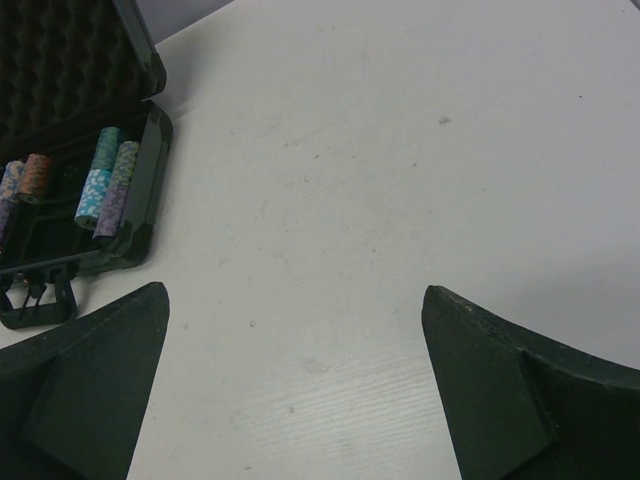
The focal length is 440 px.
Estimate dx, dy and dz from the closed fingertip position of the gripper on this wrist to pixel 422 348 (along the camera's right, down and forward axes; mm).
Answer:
(87, 64, 184)

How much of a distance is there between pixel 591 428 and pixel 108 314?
0.104 metres

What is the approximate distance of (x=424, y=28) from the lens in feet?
1.555

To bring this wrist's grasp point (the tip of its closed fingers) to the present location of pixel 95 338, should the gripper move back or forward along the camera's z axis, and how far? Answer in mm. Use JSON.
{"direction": "back", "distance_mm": 55}

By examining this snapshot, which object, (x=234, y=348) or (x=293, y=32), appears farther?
(x=293, y=32)

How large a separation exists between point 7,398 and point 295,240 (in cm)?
35.8

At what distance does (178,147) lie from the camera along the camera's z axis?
55.8 cm

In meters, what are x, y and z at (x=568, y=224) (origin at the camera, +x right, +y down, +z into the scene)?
(0.185, -0.012, 0.329)

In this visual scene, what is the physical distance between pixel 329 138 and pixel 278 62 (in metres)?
0.161

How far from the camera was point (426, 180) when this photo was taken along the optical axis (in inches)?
15.47

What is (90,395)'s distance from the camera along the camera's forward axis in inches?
3.62

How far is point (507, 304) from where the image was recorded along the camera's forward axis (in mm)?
322

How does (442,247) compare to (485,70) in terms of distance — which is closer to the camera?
(442,247)

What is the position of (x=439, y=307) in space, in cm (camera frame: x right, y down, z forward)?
(3.6, 2.1, 13.4)

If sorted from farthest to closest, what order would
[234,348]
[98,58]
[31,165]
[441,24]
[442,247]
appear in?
[31,165] → [98,58] → [441,24] → [234,348] → [442,247]

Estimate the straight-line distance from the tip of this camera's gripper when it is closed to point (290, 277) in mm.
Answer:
258

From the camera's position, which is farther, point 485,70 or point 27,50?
point 27,50

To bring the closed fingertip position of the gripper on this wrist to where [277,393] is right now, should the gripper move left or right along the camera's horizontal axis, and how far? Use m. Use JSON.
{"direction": "left", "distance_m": 0.027}

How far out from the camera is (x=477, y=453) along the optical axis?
105 mm

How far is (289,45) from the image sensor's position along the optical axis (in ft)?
1.827

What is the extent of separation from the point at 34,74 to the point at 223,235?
1.308ft

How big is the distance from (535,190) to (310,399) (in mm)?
245

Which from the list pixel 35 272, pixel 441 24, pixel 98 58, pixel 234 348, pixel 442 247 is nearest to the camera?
pixel 442 247

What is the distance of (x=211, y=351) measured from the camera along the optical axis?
1.334 feet

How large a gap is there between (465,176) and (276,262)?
189 mm

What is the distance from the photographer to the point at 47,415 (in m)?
0.076

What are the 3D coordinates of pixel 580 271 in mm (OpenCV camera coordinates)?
(184, 22, 312)
